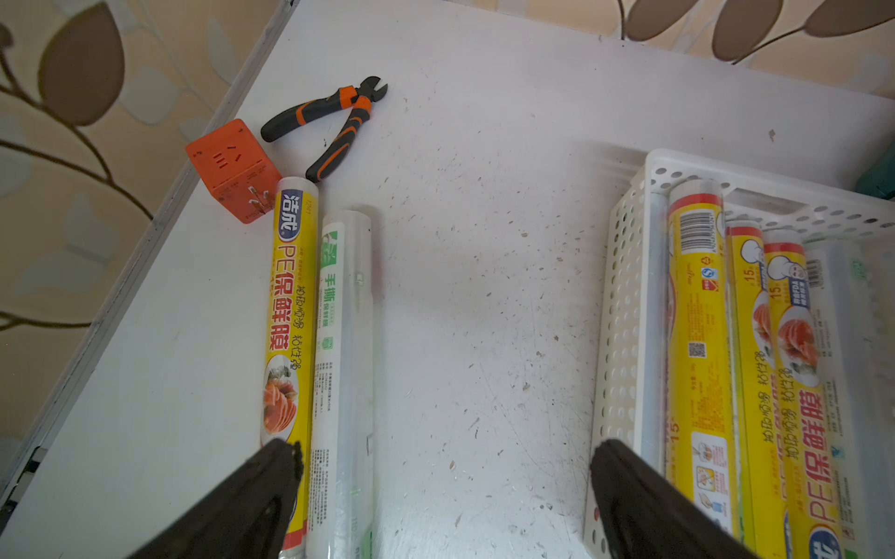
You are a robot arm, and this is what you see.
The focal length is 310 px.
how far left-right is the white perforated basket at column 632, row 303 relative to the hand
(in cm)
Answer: right: 15.7 cm
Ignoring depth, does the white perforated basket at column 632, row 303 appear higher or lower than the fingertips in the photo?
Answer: higher
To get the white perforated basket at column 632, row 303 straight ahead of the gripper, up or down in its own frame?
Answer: down
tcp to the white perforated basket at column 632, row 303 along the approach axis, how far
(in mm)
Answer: ~163 mm
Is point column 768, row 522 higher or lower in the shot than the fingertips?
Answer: lower
